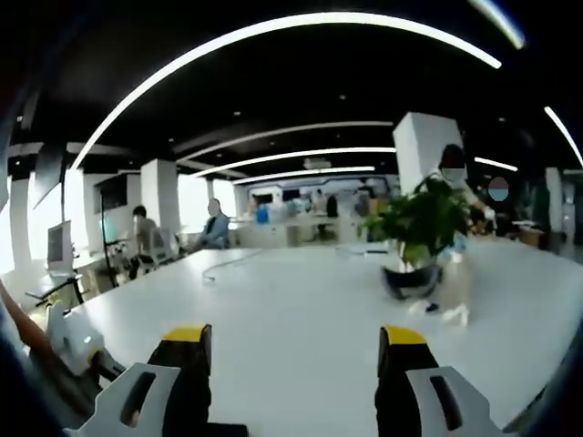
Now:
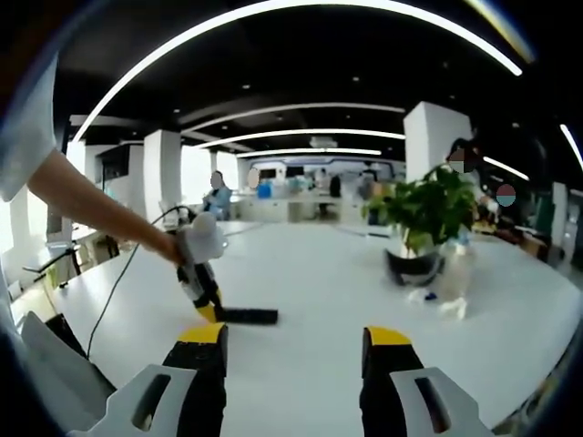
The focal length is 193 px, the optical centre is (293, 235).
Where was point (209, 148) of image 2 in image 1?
[205, 176]
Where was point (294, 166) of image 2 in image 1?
[290, 189]
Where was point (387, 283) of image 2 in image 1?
[387, 299]
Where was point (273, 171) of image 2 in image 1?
[270, 196]
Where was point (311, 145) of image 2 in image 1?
[305, 167]
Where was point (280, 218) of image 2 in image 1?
[279, 242]
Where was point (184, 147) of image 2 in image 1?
[180, 176]
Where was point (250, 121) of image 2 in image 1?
[244, 147]
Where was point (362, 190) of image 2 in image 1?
[358, 208]
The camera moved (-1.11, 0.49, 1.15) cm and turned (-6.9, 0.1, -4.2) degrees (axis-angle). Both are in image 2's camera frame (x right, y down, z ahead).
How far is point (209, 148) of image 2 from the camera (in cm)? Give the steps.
Match in image 1: (205, 176)
Lens distortion: too large to triangulate
Estimated depth ≈ 427.4 cm
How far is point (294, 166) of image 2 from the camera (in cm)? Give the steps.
Match in image 1: (290, 189)
Lens distortion: small
Corrected for the turn = (290, 189) rotated by (6.9, -0.1, 4.2) degrees = (294, 163)
Disparity in y = 163 - 166 = -3 px, too small to triangulate
Estimated depth ≈ 432.2 cm
